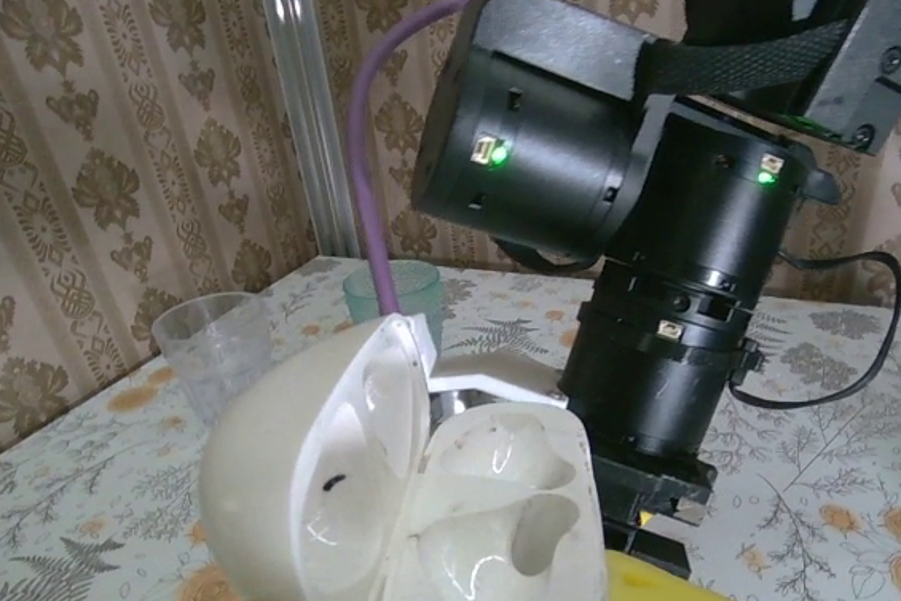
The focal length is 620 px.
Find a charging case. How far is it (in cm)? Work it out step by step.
Pixel: (346, 518)
Edge pixels: (204, 528), (600, 528)
Size in pixels = 600 - 204 = 396 px
Actual size: about 3.7 cm
Depth = focal length * actual size / size in pixels = 620 * 3.7 / 396 = 5.8 cm
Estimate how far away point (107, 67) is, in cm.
55.2
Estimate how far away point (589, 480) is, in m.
0.071
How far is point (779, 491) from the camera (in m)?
0.399
